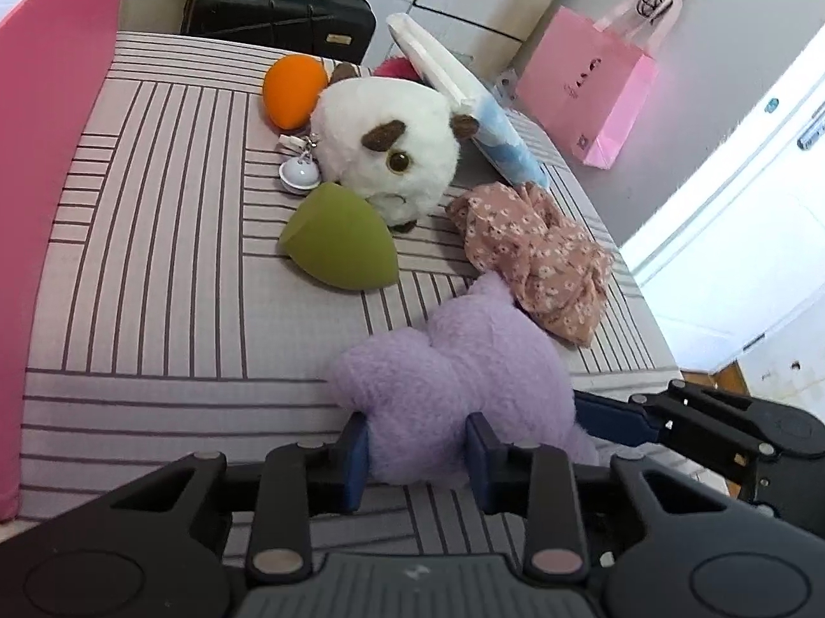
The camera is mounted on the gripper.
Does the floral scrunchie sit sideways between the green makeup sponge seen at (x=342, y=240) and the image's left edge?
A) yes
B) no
B
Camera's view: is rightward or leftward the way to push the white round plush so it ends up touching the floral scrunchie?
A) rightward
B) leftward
A
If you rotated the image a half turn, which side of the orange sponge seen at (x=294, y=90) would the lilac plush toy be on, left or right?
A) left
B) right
A
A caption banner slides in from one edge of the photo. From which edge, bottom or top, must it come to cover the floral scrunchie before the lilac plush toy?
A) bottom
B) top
B
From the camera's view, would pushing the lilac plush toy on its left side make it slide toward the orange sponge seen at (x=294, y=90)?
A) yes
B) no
B
